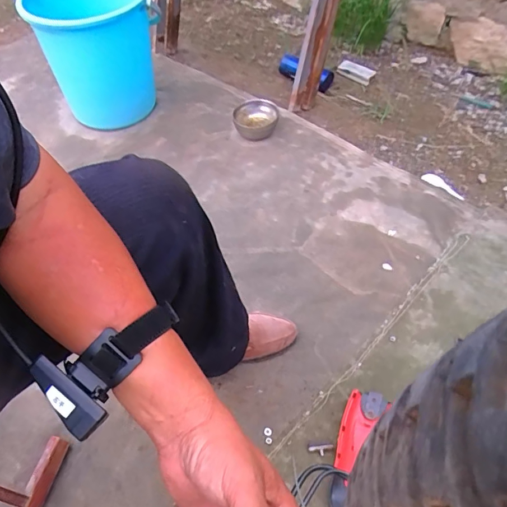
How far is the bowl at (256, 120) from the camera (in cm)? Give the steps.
Endpoints: (232, 119), (279, 119)
Physical size ≈ 14.1 cm
Size in the image = 279 - 232 = 47 px
Focal length ≈ 410 px
Distance from the camera = focal length * physical size / size in the image = 410 * 14.1 / 47 = 123.0 cm
